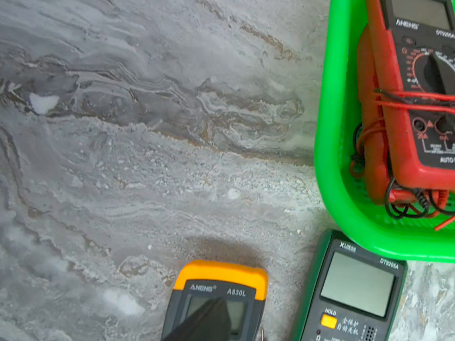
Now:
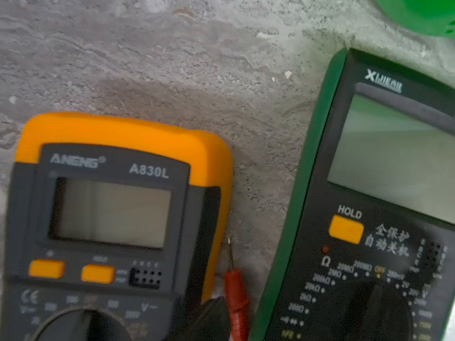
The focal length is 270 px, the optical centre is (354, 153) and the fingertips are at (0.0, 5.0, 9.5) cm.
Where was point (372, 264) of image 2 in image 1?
[340, 339]
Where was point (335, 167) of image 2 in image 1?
[324, 289]
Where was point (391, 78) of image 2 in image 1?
[351, 245]
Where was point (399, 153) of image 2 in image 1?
[354, 281]
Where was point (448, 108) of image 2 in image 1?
[377, 258]
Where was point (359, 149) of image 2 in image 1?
[335, 279]
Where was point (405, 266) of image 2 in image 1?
[356, 340]
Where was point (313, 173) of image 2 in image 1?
[314, 292]
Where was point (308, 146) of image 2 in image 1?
[311, 278]
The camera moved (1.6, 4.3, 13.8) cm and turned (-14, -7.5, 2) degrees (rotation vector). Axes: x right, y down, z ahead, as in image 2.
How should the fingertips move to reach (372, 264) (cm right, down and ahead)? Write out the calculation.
Match in image 1: (340, 339)
Lens distortion: small, but non-square pixels can throw off triangulation
Depth by eye: about 10.5 cm
Right of the camera: about 0.7 cm
Down from the camera: about 4.1 cm
Offset = (right, down, depth) - fingertips = (0.7, 4.1, 10.5) - (0.0, 5.0, 9.5) = (0.7, -0.9, 1.0) cm
Between the fingers? maybe
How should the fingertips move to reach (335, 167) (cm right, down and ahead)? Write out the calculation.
Match in image 1: (324, 289)
Lens distortion: small, but non-square pixels can throw off triangulation
Depth by eye: about 10.4 cm
Right of the camera = (x - centre x) * depth / focal length = (335 - 354) * 10.4 / 270 = -0.7 cm
Down from the camera = (y - centre y) * depth / focal length = (167 - 153) * 10.4 / 270 = 0.5 cm
Offset = (right, down, depth) - fingertips = (-0.7, 0.5, 10.4) - (0.0, 5.0, 9.5) = (-0.7, -4.5, 0.9) cm
Between the fingers? no
